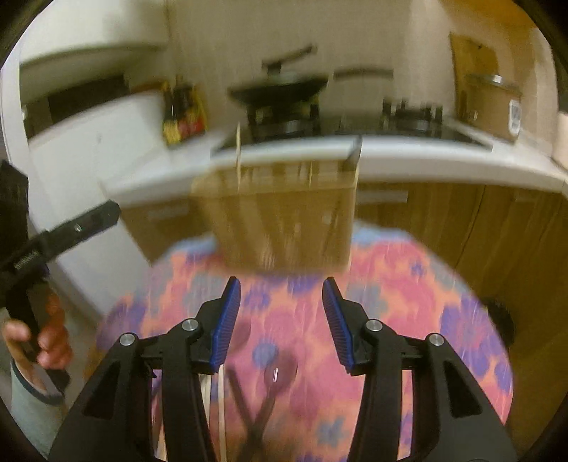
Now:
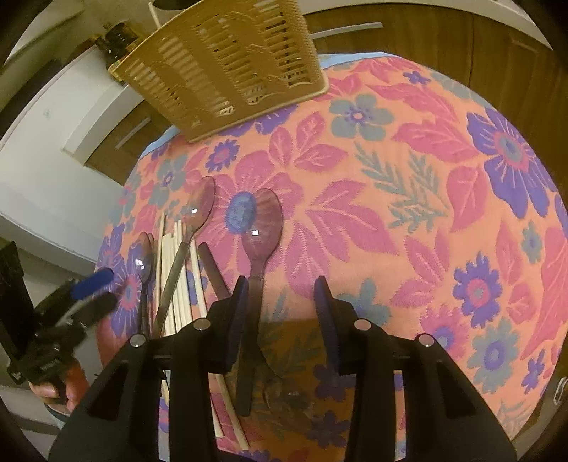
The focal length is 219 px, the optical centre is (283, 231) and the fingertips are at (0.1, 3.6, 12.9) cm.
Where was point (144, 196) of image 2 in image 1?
[174, 293]
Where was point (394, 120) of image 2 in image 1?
[388, 308]
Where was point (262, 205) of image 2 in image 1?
[282, 356]
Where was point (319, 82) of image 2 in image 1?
[344, 261]
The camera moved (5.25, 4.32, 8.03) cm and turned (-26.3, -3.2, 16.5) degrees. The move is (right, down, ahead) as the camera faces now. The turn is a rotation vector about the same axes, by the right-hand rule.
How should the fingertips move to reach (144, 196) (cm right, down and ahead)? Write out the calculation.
In image 1: (174, 293)
Lens distortion: too large to triangulate
Depth by eye ~ 25.2 cm
Right of the camera ~ -19.0 cm
Down from the camera ~ -4.8 cm
Offset = (right, down, depth) - fingertips = (-19.0, -4.8, 25.2) - (0.1, 3.6, 12.9) = (-19.1, -8.4, 12.3) cm
Is that point where the fingertips would close? no
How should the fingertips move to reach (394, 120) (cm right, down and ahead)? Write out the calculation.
In image 1: (388, 308)
Lens distortion: too large to triangulate
Depth by eye ~ 15.4 cm
Right of the camera ~ 9.6 cm
Down from the camera ~ -9.6 cm
Offset = (right, down, depth) - fingertips = (9.6, -9.6, 15.4) - (0.1, 3.6, 12.9) = (9.5, -13.2, 2.5) cm
Is that point where the fingertips would close? no
